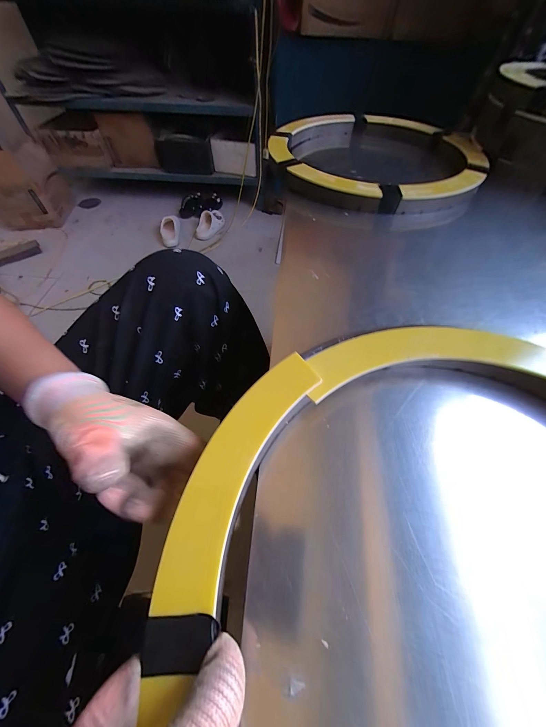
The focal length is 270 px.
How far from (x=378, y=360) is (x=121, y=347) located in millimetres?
284

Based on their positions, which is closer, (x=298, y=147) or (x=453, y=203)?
(x=453, y=203)

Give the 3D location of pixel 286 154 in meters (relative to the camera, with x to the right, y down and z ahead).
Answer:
(0.022, -0.328, 0.417)

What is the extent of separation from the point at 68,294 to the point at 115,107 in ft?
3.472

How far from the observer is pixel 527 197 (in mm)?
418

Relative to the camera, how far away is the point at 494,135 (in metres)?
0.407

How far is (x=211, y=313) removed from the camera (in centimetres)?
33.6

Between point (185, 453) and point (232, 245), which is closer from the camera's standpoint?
point (185, 453)

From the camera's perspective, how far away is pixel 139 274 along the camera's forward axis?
1.010 ft

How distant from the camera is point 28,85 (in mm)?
1355

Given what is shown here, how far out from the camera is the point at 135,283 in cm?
30.5

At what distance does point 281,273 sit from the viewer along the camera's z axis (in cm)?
148.2

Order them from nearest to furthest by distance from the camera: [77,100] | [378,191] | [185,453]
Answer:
[185,453]
[378,191]
[77,100]

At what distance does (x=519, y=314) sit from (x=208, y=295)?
0.328 meters

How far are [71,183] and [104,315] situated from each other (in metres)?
1.897

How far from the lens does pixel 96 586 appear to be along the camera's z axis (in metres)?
0.308

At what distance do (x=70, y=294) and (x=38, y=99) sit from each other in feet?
3.527

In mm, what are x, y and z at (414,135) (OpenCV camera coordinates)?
(275, -445, 518)

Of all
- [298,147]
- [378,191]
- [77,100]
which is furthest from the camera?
[77,100]

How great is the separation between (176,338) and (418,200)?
1.206 feet

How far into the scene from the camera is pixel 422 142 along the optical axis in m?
0.508

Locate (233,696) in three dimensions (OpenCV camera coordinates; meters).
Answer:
(-0.015, 0.125, 0.100)

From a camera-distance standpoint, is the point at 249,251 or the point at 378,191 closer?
the point at 378,191
